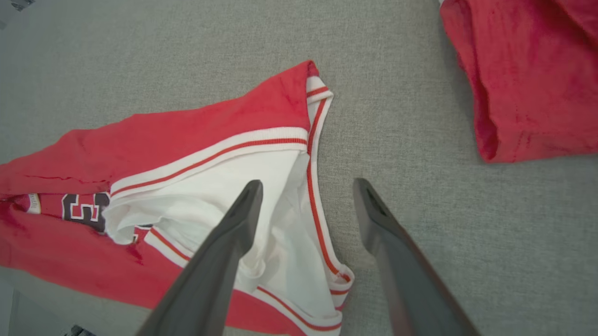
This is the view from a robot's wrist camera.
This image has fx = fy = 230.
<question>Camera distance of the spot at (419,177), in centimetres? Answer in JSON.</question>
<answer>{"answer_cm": 14.7}</answer>
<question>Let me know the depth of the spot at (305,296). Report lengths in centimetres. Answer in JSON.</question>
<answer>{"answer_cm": 14.7}</answer>
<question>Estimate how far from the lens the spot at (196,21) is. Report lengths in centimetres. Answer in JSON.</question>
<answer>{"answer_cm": 22.5}</answer>
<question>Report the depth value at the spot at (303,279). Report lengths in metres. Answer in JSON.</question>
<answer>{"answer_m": 0.147}</answer>
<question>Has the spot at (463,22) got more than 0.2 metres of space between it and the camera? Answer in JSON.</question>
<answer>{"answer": false}</answer>
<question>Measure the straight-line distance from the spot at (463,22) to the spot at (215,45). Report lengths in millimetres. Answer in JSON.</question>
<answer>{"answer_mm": 194}</answer>
